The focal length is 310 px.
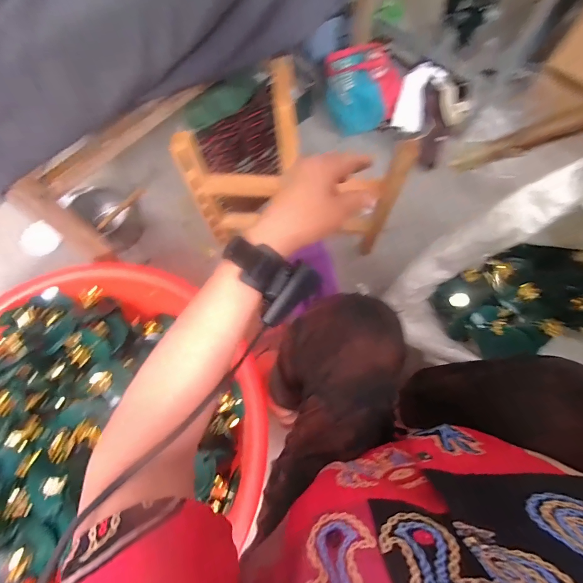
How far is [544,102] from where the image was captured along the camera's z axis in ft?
2.901

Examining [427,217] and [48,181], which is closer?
[48,181]

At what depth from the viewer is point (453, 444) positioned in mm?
312

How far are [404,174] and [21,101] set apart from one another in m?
0.855

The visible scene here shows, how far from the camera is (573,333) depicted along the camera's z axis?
22.28 inches

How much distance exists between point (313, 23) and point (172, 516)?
0.815 metres

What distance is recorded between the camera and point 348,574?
0.624ft

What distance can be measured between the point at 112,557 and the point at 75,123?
44.1cm

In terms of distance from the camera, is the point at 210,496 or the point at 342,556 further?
the point at 210,496

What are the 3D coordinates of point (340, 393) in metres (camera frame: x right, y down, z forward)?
(0.048, 0.100, 0.301)

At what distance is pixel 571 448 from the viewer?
29.4 cm

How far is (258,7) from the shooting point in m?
0.508

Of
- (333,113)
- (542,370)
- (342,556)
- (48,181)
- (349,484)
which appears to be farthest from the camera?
(333,113)

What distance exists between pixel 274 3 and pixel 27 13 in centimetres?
37.9

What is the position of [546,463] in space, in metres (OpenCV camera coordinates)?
(0.227, 0.153, 0.273)

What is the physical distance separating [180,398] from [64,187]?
0.429 m

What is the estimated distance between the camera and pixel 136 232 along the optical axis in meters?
0.797

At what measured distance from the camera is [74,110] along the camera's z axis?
371 mm

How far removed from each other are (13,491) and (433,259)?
0.765 metres

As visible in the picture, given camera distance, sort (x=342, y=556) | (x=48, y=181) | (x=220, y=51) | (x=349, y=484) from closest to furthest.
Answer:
1. (x=342, y=556)
2. (x=349, y=484)
3. (x=48, y=181)
4. (x=220, y=51)

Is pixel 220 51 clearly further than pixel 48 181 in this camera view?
Yes

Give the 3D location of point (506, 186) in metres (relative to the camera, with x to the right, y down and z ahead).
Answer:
(0.576, -0.283, 0.826)

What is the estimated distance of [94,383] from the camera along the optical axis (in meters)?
0.510
